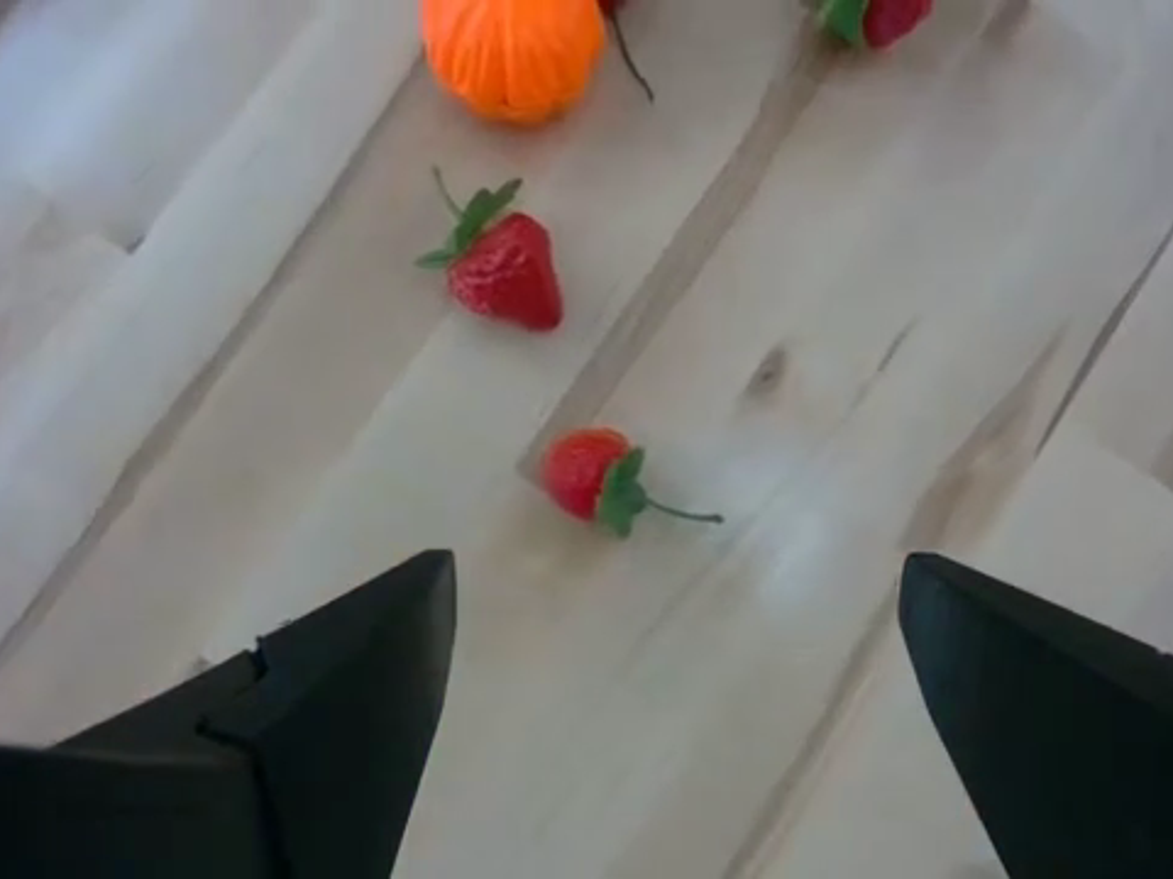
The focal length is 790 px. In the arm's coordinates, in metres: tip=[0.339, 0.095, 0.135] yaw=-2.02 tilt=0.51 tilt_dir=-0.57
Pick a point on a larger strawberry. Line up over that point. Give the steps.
Larger strawberry: at (497, 260)
Where the gripper would land: (617, 578)
Error right in the image ≈ -0.035 m
Error up in the image ≈ 0.085 m
Image right, in the arm's axes = (cos(yaw), sin(yaw)) = (cos(-2.02), sin(-2.02)) = (-0.434, -0.901)
Image up, in the arm's axes = (-sin(yaw), cos(yaw)) = (0.901, -0.434)
Move = error right * image right + error up * image up = -0.035 * (-0.434, -0.901) + 0.085 * (0.901, -0.434) = (0.092, -0.005) m
Target = tip + move = (0.339, 0.095) + (0.092, -0.005) = (0.431, 0.090) m
Length of the move = sqrt(0.092^2 + (-0.005)^2) = 0.092 m
Lined up before moving (within 0.02 m)? 0.092 >= 0.02, so no
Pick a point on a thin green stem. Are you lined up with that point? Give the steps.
Thin green stem: at (692, 516)
Where the gripper would land: (617, 578)
Error right in the image ≈ 0.021 m
Error up in the image ≈ 0.018 m
Image right, in the arm's axes = (cos(yaw), sin(yaw)) = (cos(-2.02), sin(-2.02)) = (-0.434, -0.901)
Image up, in the arm's axes = (-sin(yaw), cos(yaw)) = (0.901, -0.434)
Move = error right * image right + error up * image up = 0.021 * (-0.434, -0.901) + 0.018 * (0.901, -0.434) = (0.007, -0.027) m
Target = tip + move = (0.339, 0.095) + (0.007, -0.027) = (0.346, 0.068) m
Length of the move = sqrt(0.007^2 + (-0.027)^2) = 0.028 m
Lined up (within 0.02 m)? 0.028 >= 0.02, so no
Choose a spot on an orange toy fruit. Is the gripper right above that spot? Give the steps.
Orange toy fruit: at (514, 50)
Where the gripper would land: (617, 578)
Error right in the image ≈ -0.032 m
Error up in the image ≈ 0.142 m
Image right, in the arm's axes = (cos(yaw), sin(yaw)) = (cos(-2.02), sin(-2.02)) = (-0.434, -0.901)
Image up, in the arm's axes = (-sin(yaw), cos(yaw)) = (0.901, -0.434)
Move = error right * image right + error up * image up = -0.032 * (-0.434, -0.901) + 0.142 * (0.901, -0.434) = (0.142, -0.033) m
Target = tip + move = (0.339, 0.095) + (0.142, -0.033) = (0.481, 0.062) m
Length of the move = sqrt(0.142^2 + (-0.033)^2) = 0.146 m
Lined up (within 0.02 m)? 0.146 >= 0.02, so no
